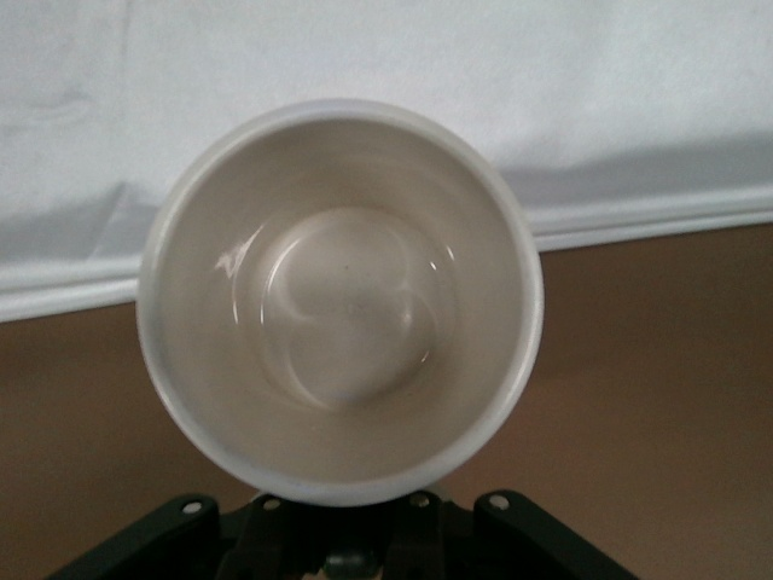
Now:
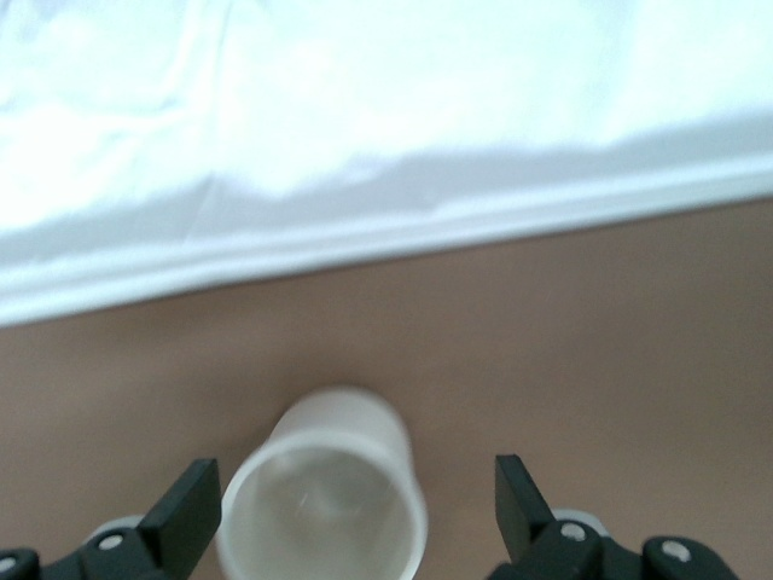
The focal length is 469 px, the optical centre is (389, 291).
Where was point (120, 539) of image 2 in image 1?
on the gripper
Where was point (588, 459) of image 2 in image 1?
hidden
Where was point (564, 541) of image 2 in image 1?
on the gripper
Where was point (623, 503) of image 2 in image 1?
hidden
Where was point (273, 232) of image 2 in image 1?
hidden
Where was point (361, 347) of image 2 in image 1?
hidden
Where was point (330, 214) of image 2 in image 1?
hidden
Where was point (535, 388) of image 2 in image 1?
hidden
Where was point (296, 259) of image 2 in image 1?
hidden
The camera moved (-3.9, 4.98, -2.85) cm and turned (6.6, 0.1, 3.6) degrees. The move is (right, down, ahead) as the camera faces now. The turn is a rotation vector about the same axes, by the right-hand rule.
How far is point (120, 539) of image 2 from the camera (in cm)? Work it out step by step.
In image 1: it moves with the camera, so can't triangulate
Estimated depth ≈ 10.3 cm
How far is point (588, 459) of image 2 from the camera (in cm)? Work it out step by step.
In image 1: hidden, so can't triangulate
Estimated depth ≈ 29.6 cm
